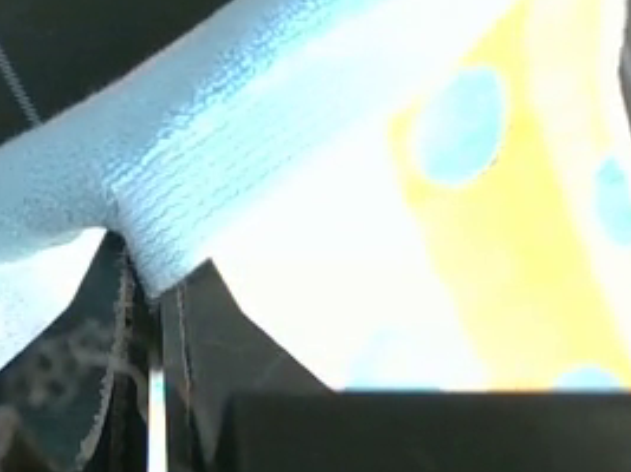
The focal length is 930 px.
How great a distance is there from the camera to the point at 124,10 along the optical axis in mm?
274

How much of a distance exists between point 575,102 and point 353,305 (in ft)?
0.373

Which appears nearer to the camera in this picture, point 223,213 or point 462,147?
point 223,213

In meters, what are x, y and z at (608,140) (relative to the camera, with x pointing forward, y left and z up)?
(0.371, -0.110, 0.037)

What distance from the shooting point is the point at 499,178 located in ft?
1.152

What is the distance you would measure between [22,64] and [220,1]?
0.067 m

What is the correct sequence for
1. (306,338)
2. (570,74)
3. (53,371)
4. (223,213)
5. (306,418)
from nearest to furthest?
(306,418) → (53,371) → (223,213) → (306,338) → (570,74)

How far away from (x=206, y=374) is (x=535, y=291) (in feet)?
0.977

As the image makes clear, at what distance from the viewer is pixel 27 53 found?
0.861 ft

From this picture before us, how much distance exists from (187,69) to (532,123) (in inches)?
9.27

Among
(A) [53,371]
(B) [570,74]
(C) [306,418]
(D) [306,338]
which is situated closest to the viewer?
(C) [306,418]

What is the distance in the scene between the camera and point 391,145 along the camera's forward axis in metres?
0.323

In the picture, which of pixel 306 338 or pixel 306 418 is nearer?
pixel 306 418

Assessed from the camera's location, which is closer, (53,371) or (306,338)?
(53,371)

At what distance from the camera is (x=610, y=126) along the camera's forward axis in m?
0.370

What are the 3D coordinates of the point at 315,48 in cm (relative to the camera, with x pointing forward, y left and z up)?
(13.9, 0.0, 2.8)

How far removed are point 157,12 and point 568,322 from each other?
20.4 centimetres

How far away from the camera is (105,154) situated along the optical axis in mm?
128

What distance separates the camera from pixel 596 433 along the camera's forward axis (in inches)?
1.43

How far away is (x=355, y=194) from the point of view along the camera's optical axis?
32.1 centimetres

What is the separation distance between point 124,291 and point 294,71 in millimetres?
44

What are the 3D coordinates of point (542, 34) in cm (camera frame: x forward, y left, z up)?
(33.8, -8.0, 7.2)

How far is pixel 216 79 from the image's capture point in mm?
133
